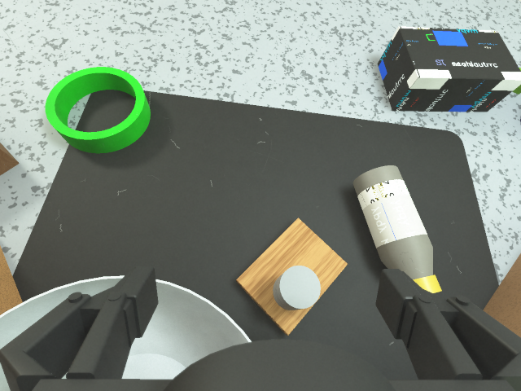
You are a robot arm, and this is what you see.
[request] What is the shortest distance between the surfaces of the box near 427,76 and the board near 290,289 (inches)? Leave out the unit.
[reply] 7.6
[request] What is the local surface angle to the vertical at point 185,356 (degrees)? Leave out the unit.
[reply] 54
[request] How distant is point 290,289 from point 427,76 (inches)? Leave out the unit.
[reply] 10.5
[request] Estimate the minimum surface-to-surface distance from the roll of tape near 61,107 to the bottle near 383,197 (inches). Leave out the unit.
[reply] 8.8
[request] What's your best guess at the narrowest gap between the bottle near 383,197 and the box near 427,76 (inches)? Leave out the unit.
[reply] 4.1
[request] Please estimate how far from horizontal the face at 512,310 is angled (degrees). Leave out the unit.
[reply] 90
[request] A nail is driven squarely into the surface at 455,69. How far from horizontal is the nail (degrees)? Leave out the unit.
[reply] 90
